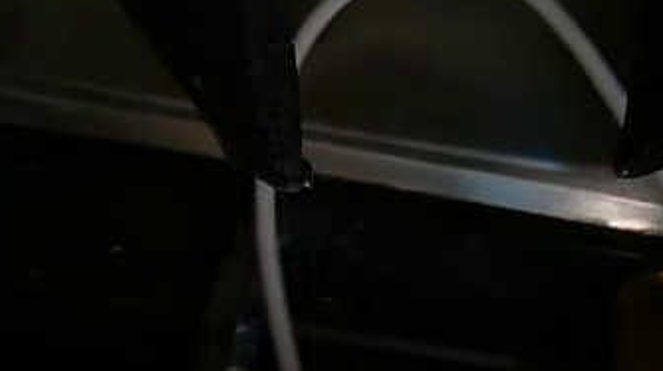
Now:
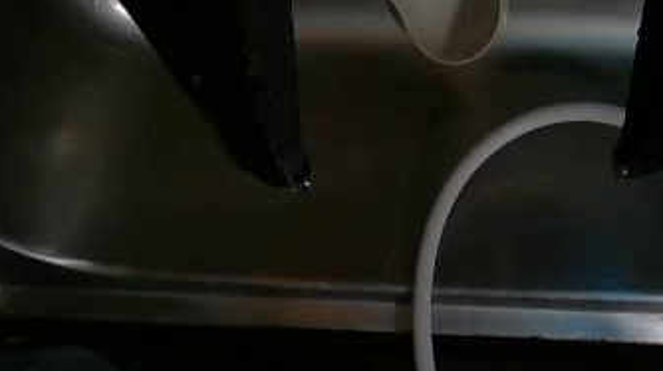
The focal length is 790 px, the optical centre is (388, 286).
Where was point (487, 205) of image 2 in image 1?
[354, 46]
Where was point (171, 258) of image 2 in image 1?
[14, 53]
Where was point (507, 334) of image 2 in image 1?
[353, 176]
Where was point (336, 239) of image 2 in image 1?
hidden
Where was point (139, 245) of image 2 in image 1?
out of view
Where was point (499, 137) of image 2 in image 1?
out of view
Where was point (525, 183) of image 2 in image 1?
[396, 30]
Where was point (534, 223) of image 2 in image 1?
[398, 70]
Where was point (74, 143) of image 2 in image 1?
out of view
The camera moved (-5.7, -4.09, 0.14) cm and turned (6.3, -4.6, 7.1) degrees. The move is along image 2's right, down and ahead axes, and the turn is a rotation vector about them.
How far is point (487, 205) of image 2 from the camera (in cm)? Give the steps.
Match in image 1: (354, 46)
Lens distortion: small
Corrected for the turn = (354, 46) rotated by (-6.3, 4.6, -7.1) degrees = (394, 140)
Disparity in x = 394 - 487 = -93 px
Pixels from centre = 394 - 388 = 6 px
Depth = (focal length * move right - pixels from centre * move ahead) / disparity = (790 * (-5.7) - 6 * 0.14) / (-93) = (-4503 - 0.84) / (-93) = -4503.84 / (-93) = 48.4 cm
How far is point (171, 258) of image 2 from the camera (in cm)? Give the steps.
Match in image 1: (14, 53)
Lens distortion: small
Corrected for the turn = (14, 53) rotated by (-6.3, 4.6, -7.1) degrees = (77, 192)
Disparity in x = 77 - 171 = -94 px
Pixels from centre = 77 - 388 = -311 px
Depth = (focal length * move right - pixels from centre * move ahead) / disparity = (790 * (-5.7) - (-311) * 0.14) / (-94) = (-4503 - (-43.54)) / (-94) = -4459.46 / (-94) = 47.4 cm
